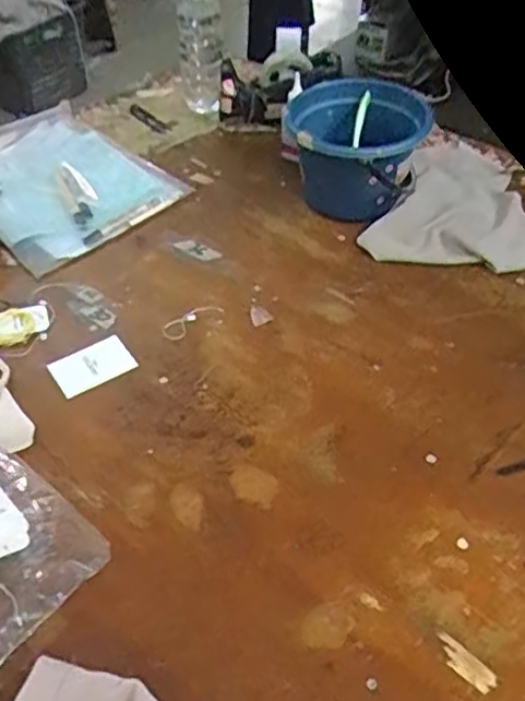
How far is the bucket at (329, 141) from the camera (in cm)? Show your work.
Endpoints: (285, 122), (433, 122)
Real size: about 21.1 cm
Apparent size = 433 - 285 = 148 px
Focal length: about 720 px
Depth = focal length * real size / apparent size = 720 * 21.1 / 148 = 102.6 cm
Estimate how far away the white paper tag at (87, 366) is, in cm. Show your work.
Endpoints: (56, 383), (128, 350)
Real size: about 9.4 cm
Apparent size = sqrt((128 - 56)^2 + (383 - 350)^2) = 79 px
Depth = focal length * real size / apparent size = 720 * 9.4 / 79 = 85.7 cm
